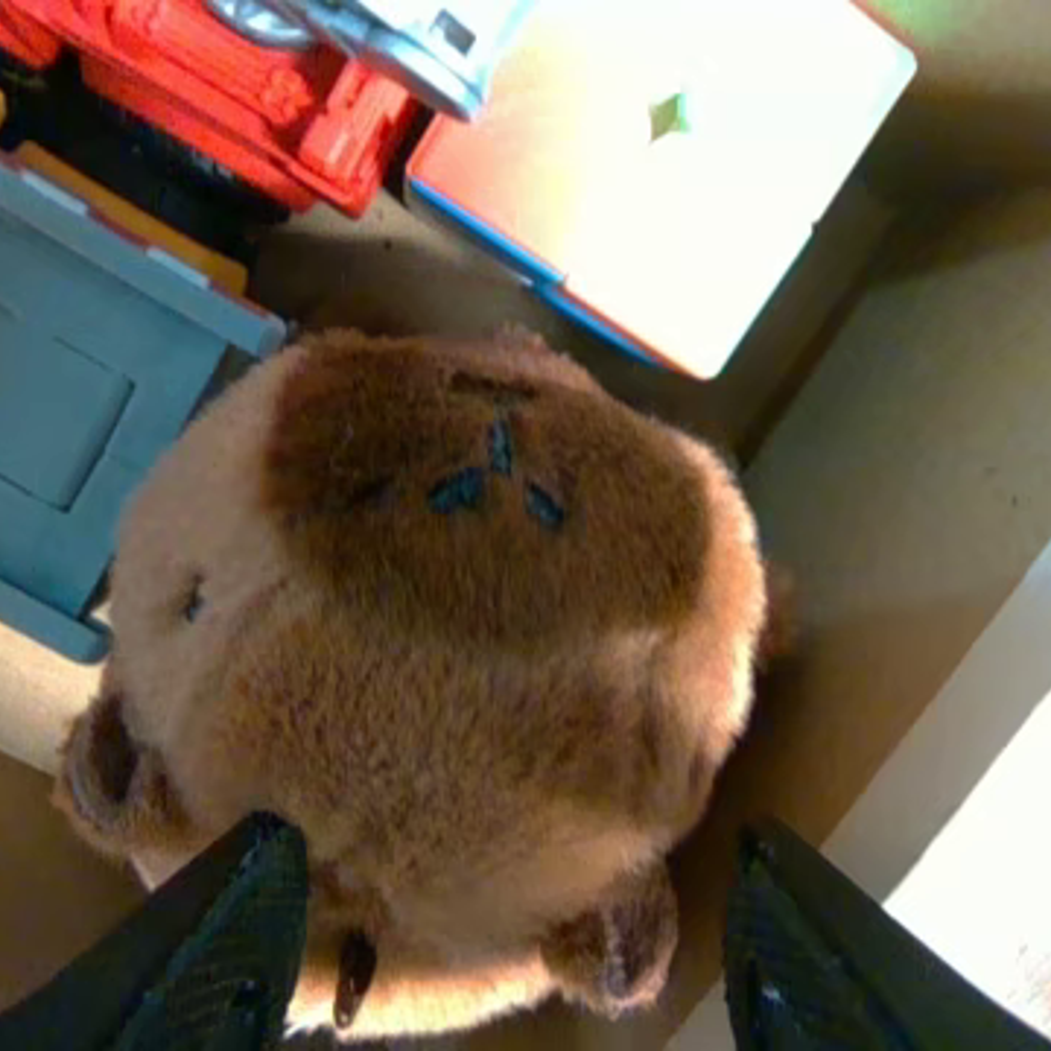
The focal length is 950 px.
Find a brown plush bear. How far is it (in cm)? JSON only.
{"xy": [439, 582], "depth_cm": 8.5}
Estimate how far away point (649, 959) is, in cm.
9.4
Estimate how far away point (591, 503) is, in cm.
8.9
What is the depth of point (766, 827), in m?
0.085
